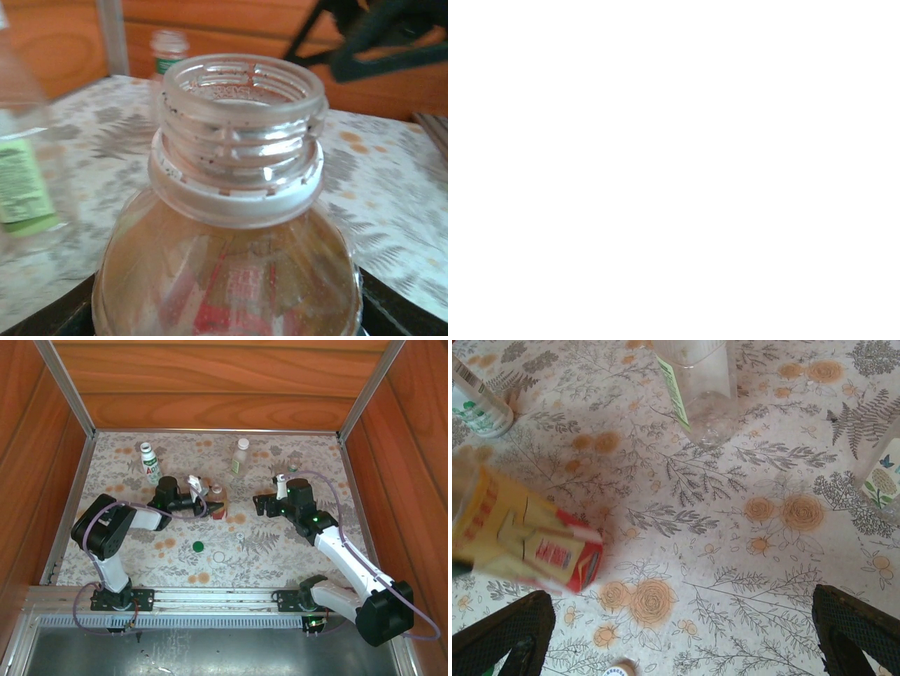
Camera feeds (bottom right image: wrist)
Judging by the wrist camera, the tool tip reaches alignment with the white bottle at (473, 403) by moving up.
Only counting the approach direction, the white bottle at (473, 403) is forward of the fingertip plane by 330 mm.
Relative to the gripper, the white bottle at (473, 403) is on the left.
